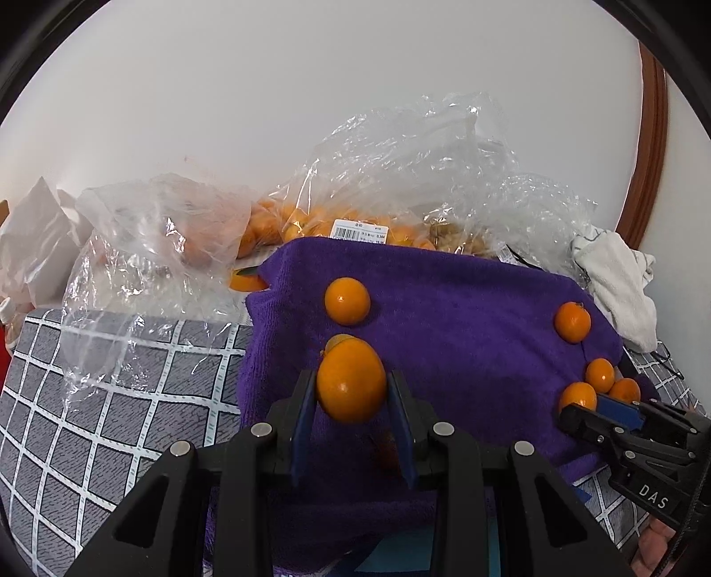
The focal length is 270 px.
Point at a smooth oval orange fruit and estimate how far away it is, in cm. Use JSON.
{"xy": [351, 384], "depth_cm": 10.6}
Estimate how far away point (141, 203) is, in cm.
18.4
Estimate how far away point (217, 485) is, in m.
0.062
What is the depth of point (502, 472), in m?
0.061
